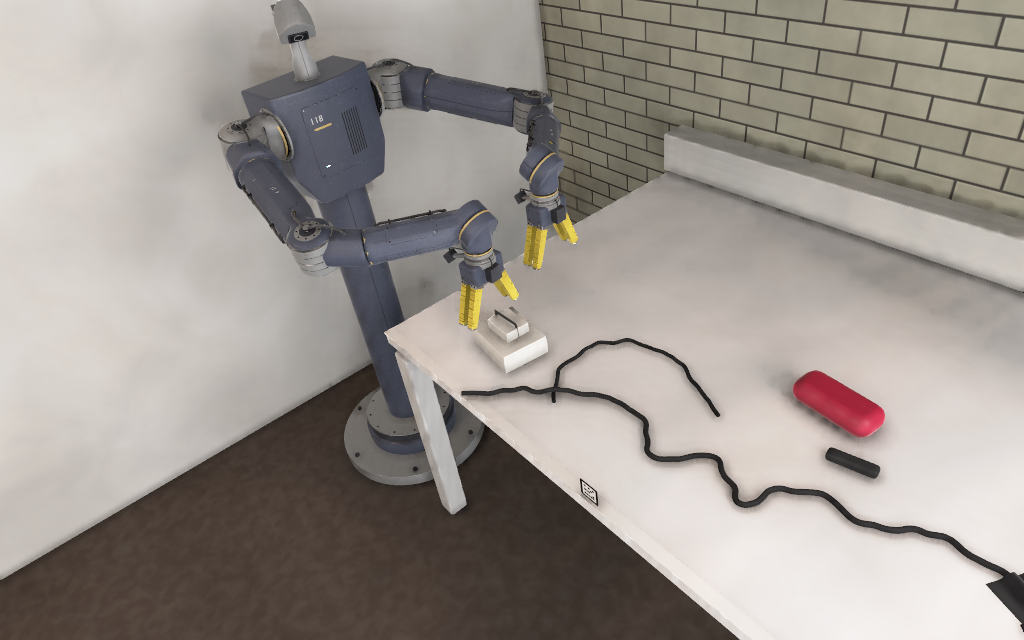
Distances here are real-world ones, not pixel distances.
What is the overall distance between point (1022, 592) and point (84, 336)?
248.5 centimetres

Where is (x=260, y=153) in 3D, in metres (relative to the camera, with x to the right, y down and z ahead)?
(-0.595, -0.394, 1.613)

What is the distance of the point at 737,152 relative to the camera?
7.210 ft

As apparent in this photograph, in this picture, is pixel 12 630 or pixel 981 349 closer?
pixel 981 349

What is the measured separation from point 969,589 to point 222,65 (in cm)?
229.4

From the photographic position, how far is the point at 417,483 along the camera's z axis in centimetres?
243.0

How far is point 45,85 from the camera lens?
6.078 feet

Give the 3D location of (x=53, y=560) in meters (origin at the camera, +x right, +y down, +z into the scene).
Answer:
(-1.598, 0.838, 2.376)

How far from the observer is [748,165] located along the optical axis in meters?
2.165

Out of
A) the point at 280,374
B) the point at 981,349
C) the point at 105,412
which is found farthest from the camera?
the point at 280,374

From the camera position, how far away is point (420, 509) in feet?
7.680

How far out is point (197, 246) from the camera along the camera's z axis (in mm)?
2296

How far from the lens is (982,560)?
1.174 m

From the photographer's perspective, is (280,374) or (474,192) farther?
(474,192)

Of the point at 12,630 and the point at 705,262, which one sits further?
the point at 12,630

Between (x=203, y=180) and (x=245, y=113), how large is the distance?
257 millimetres

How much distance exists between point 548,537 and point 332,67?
1.543 metres

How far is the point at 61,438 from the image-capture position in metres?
2.272

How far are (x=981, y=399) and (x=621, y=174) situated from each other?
1.708 meters

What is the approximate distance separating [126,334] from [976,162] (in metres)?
2.585

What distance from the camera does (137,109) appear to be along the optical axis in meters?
2.016

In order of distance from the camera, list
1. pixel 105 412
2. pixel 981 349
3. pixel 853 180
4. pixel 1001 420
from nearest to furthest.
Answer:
pixel 1001 420, pixel 981 349, pixel 853 180, pixel 105 412

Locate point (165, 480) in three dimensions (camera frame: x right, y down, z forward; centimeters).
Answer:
(-131.4, 60.9, 258.6)
